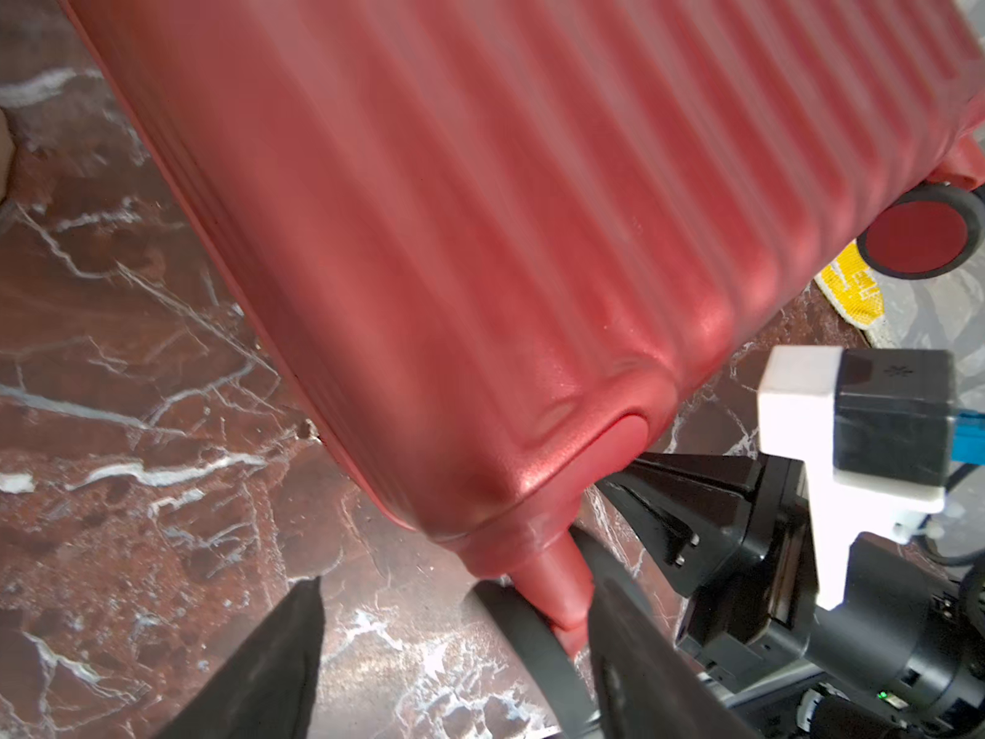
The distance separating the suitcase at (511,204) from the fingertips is 10.5 centimeters.
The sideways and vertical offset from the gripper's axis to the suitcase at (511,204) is 1.8 centimeters right and 7.2 centimeters up.
